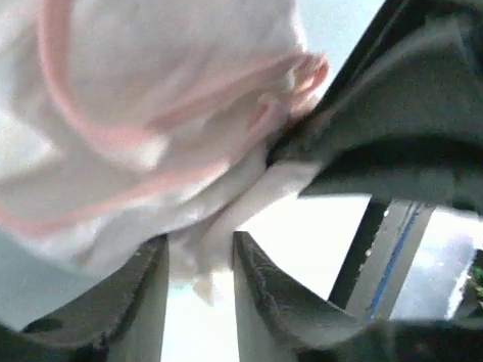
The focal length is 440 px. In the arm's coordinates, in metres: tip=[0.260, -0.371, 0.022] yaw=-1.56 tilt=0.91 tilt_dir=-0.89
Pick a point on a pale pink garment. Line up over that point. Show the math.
Pale pink garment: at (125, 71)
Going straight down, the gripper lands at: (183, 234)
Gap right in the image ≈ -0.020 m
Gap up in the image ≈ 0.057 m
Image right, in the arm's axes = (cos(yaw), sin(yaw)) = (cos(-1.56), sin(-1.56)) = (0.011, -1.000)
Image up, in the arm's axes = (-sin(yaw), cos(yaw)) = (1.000, 0.011)
Move = gap right * image right + gap up * image up = -0.020 * (0.011, -1.000) + 0.057 * (1.000, 0.011) = (0.057, 0.021) m
New position = tip + move = (0.260, -0.371) + (0.057, 0.021) = (0.317, -0.350) m
Length of the move = sqrt(0.057^2 + 0.021^2) = 0.061 m
Lined up before moving (within 0.02 m)? 0.061 >= 0.02, so no
